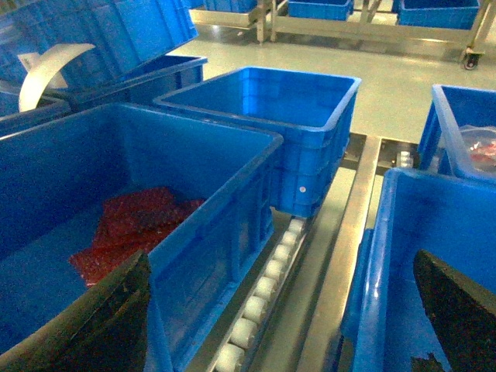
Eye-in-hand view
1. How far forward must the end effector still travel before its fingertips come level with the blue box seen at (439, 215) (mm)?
Something like 232 mm.
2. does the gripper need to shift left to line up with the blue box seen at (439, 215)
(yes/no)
No.
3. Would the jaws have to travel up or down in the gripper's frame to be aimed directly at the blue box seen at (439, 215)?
Shift down.
